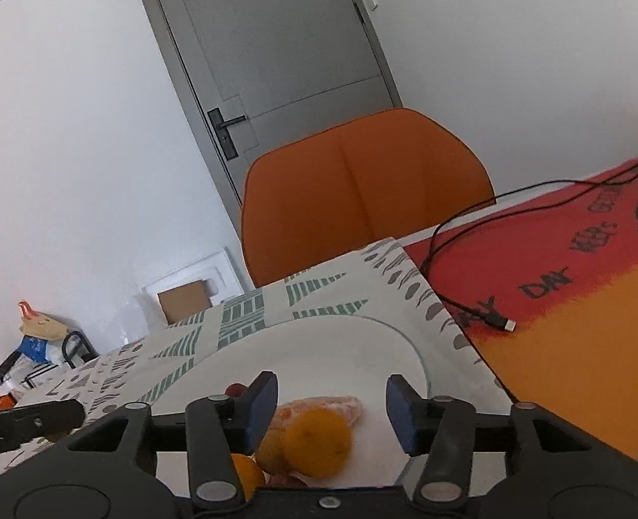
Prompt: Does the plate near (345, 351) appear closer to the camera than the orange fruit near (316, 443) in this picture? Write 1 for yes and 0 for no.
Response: 0

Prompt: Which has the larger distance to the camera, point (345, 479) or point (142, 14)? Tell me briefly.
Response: Point (142, 14) is the farther one.

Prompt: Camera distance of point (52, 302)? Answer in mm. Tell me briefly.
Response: About 1631 mm from the camera.

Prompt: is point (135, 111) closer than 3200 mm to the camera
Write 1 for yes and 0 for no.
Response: 1

